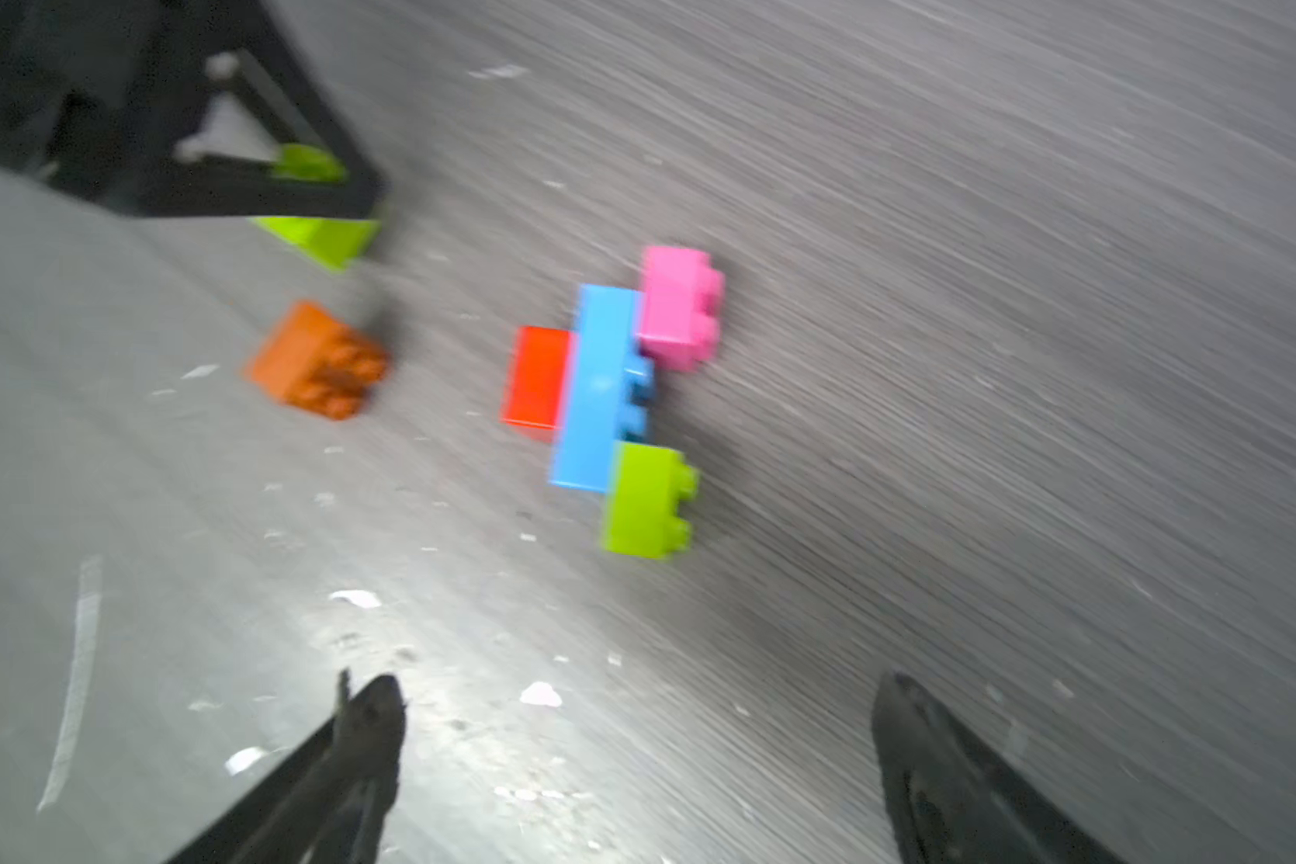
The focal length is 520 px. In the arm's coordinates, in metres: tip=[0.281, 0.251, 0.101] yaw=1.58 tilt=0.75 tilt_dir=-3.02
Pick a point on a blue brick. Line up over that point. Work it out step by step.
Blue brick: at (610, 376)
Where the gripper would land: (688, 636)
Gap right in the picture ~ -0.022 m
Gap up in the picture ~ 0.074 m
Picture right, in the arm's axes = (cos(yaw), sin(yaw)) = (cos(1.58), sin(1.58)) = (-0.009, 1.000)
Picture up, in the arm's axes = (-sin(yaw), cos(yaw)) = (-1.000, -0.009)
Move = gap right * picture right + gap up * picture up = -0.022 * (-0.009, 1.000) + 0.074 * (-1.000, -0.009) = (-0.074, -0.023) m
New position = tip + move = (0.281, 0.251) + (-0.074, -0.023) = (0.207, 0.228) m
Distance to move = sqrt((-0.074)**2 + (-0.023)**2) = 0.077 m
Lined up before the move (within 0.02 m)? 0.077 >= 0.02, so no
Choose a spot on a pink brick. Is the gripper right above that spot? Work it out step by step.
Pink brick: at (682, 283)
Where the gripper would land: (688, 636)
Gap right in the picture ~ 0.000 m
Gap up in the picture ~ 0.104 m
Picture right, in the arm's axes = (cos(yaw), sin(yaw)) = (cos(1.58), sin(1.58)) = (-0.009, 1.000)
Picture up, in the arm's axes = (-sin(yaw), cos(yaw)) = (-1.000, -0.009)
Move = gap right * picture right + gap up * picture up = 0.000 * (-0.009, 1.000) + 0.104 * (-1.000, -0.009) = (-0.104, -0.001) m
New position = tip + move = (0.281, 0.251) + (-0.104, -0.001) = (0.177, 0.250) m
Distance to move = sqrt((-0.104)**2 + (-0.001)**2) = 0.104 m
Lined up (within 0.02 m)? 0.104 >= 0.02, so no
